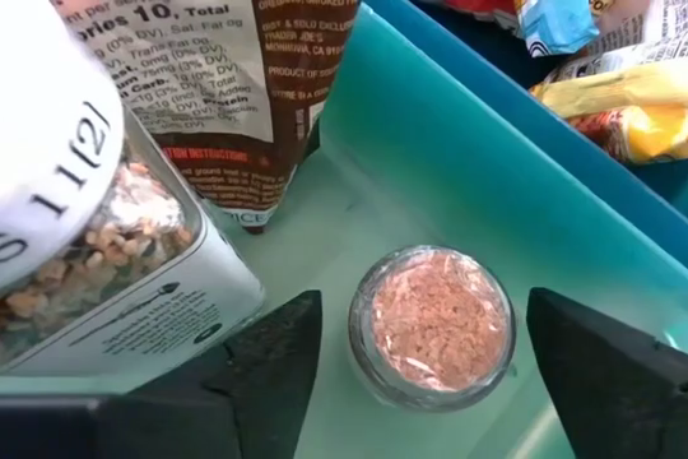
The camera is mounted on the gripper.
**If I slice the image with a vertical cut through the gripper, which piece, right or left, would not contain the white lid at (65, 218)?
(a) right
(b) left**
a

**Looking at a transparency of this image from its reverse side, is the white lid at (65, 218) to the left or right?
(a) right
(b) left**
a

